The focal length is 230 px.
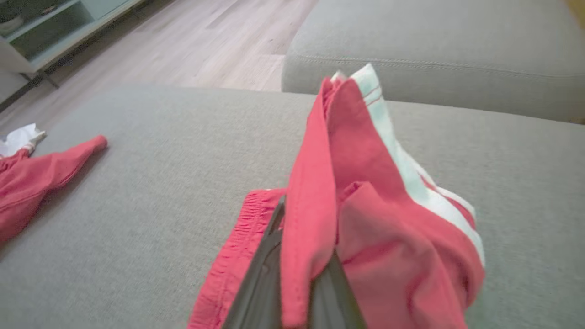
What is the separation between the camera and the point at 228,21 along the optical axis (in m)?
1.486

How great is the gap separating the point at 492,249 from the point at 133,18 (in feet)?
9.271

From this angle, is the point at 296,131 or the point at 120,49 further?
the point at 120,49

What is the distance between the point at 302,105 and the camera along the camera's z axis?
11.71 inches

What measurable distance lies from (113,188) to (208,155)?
0.386 feet

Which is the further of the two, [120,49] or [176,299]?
[120,49]

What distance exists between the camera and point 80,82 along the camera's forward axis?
1.405 meters

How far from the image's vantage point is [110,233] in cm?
22.3

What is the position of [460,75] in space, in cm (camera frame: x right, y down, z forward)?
(27.6, -17.6, 36.0)

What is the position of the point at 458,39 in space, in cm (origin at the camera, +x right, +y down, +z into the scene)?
(27.5, -23.7, 36.1)

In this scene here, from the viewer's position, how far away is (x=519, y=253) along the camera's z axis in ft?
0.498

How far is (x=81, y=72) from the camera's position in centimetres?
149.7

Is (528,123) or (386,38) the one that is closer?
(528,123)

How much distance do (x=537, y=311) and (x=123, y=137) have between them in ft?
1.523

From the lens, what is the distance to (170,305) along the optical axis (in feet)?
0.570

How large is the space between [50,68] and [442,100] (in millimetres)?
2461

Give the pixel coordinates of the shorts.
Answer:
[365, 206]

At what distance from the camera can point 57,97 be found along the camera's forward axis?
1.355m
